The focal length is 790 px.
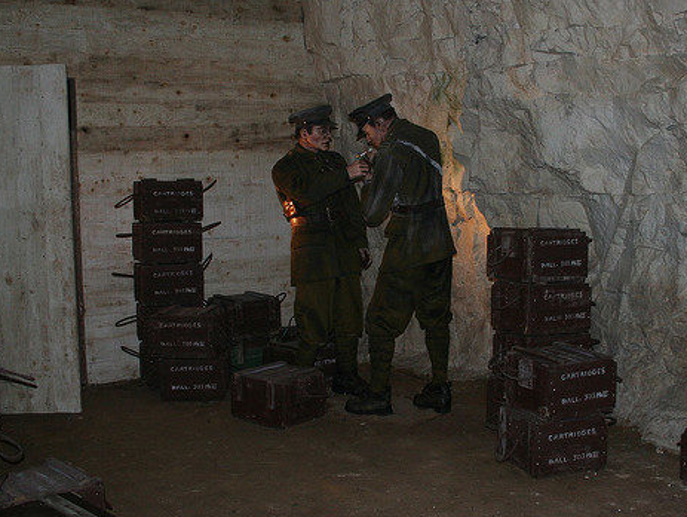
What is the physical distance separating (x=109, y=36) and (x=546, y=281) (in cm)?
392

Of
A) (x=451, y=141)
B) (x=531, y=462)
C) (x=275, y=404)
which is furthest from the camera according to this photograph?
(x=451, y=141)

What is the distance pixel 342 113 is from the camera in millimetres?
7064

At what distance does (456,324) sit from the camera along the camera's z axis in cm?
642

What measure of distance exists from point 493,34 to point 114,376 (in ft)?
13.0

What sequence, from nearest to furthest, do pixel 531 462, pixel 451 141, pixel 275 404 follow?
pixel 531 462 < pixel 275 404 < pixel 451 141

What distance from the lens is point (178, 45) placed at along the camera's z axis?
6488mm

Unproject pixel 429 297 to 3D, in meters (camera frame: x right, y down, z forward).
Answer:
(0.58, 0.27, 5.37)

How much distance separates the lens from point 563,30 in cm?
495

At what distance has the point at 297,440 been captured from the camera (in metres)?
4.97

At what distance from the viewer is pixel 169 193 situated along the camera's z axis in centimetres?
607

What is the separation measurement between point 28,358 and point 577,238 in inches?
150

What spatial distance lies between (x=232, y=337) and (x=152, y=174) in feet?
5.01

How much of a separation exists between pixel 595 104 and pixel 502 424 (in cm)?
207

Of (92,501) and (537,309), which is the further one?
(537,309)

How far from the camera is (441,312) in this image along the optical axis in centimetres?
539

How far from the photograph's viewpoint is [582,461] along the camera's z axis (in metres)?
4.29

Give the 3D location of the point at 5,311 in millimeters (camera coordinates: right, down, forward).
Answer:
(-2348, 363, 5516)

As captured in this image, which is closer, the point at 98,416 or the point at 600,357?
the point at 600,357

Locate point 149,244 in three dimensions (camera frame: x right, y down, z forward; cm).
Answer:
(-149, -11, 605)

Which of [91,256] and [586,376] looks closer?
[586,376]

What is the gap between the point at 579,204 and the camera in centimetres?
532

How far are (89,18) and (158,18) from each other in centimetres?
54
